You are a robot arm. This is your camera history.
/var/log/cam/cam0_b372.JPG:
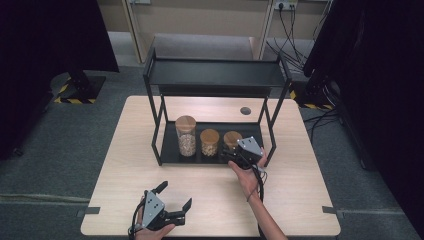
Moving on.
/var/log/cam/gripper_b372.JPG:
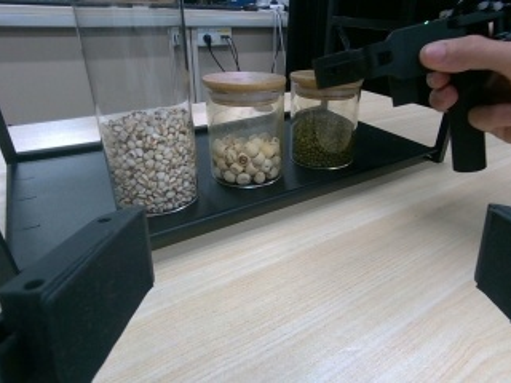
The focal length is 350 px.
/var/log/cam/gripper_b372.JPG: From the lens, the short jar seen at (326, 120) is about 32.3 cm away.
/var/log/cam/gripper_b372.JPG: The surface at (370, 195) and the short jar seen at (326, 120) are 8.2 cm apart.
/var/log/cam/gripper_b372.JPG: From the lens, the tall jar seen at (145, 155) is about 24.4 cm away.
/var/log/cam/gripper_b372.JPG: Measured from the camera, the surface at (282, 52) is 226.6 cm away.
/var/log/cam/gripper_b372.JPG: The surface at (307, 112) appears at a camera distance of 32.7 cm.
